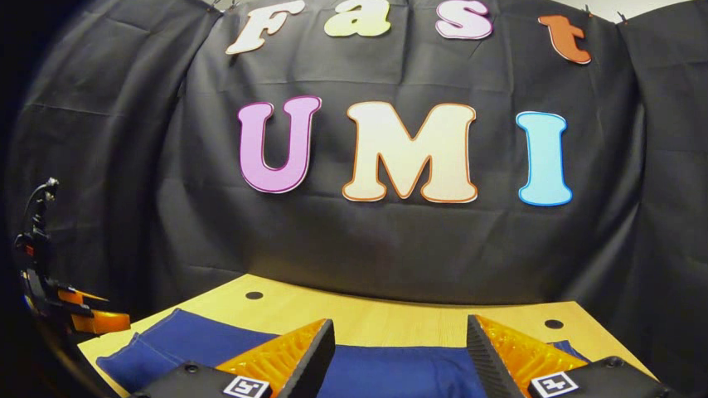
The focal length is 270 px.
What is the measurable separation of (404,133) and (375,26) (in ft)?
1.60

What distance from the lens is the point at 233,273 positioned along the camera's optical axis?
2.727ft

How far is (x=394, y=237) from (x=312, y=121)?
1.454ft

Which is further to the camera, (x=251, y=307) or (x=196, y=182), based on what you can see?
(x=196, y=182)

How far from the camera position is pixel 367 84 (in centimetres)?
73.1

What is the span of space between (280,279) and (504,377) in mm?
818

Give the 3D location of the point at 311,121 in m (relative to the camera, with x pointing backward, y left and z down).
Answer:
(-0.750, 0.132, -0.255)

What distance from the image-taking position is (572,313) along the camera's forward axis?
20.89 inches

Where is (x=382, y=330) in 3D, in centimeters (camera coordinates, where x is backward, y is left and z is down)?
(-55.8, -5.5, 35.1)

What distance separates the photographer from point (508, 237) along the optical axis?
633mm

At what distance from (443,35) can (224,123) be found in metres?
0.81

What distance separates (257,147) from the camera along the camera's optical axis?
77.2 cm

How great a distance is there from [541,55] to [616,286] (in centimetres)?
98.1

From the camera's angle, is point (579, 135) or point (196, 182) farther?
point (196, 182)

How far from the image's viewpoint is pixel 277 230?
0.77 m

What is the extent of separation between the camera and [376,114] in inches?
28.14

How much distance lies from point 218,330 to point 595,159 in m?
1.17

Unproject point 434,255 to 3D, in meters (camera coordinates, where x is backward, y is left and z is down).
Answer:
(-0.682, -0.214, 0.175)

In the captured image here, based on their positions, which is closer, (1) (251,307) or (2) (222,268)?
(1) (251,307)

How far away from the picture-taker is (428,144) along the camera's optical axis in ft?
2.25

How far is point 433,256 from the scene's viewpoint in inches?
26.88
